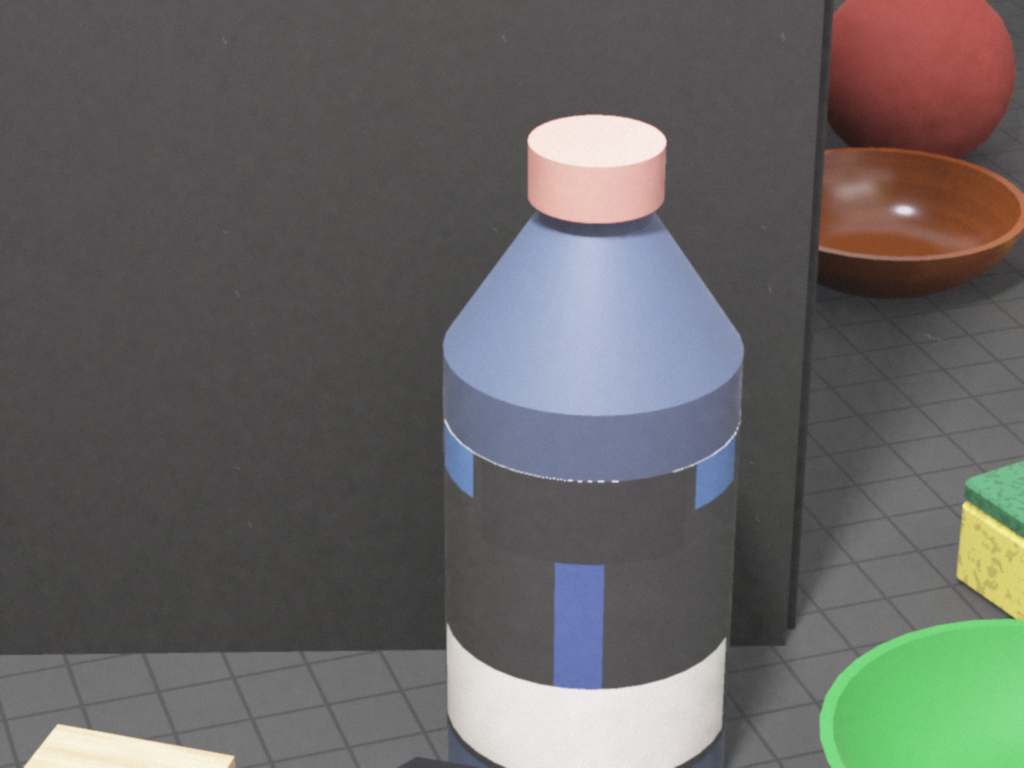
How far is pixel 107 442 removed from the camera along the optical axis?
25.65 inches

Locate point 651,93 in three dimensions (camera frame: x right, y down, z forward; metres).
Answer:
(0.033, -0.069, 0.613)

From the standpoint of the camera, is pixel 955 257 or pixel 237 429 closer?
pixel 237 429

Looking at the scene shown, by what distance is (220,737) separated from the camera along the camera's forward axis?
64.7cm

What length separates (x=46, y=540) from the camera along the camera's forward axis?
2.179 feet

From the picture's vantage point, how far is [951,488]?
2.492 feet

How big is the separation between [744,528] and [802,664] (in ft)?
0.132

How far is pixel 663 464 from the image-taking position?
56.6 cm

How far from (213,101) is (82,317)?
0.066 metres

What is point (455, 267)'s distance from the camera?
0.632 meters

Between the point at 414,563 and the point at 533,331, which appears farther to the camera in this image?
the point at 414,563

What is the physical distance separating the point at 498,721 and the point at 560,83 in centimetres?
15.0

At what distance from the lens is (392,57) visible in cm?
60.7

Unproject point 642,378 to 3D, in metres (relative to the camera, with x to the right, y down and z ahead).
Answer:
(0.028, -0.001, 0.559)

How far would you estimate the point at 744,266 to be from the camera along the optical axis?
63.4 centimetres

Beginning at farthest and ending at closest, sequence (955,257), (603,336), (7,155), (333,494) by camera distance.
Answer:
(955,257) → (333,494) → (7,155) → (603,336)

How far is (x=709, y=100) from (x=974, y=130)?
1.177 ft

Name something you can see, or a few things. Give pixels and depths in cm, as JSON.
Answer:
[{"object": "bottle", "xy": [590, 477], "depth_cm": 56.4}]
